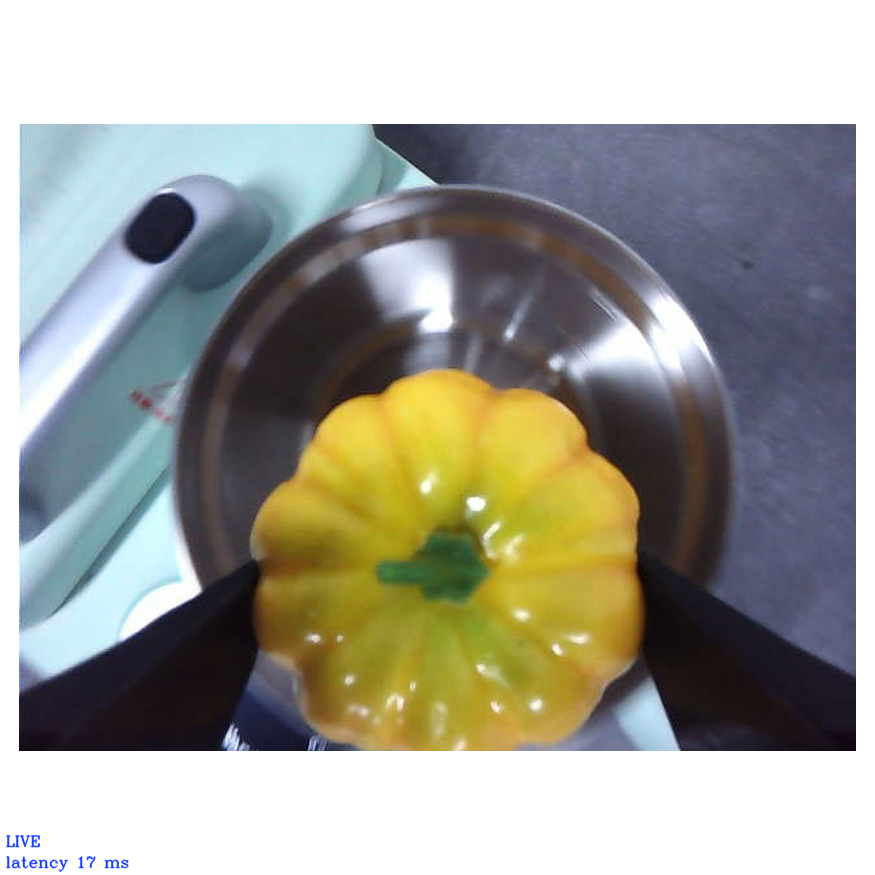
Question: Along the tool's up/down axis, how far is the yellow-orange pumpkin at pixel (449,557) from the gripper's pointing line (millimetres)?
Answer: Up 17 mm

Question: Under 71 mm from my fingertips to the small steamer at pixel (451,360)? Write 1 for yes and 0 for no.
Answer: 0

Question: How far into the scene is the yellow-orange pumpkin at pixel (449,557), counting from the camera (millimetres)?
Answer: ~99 mm

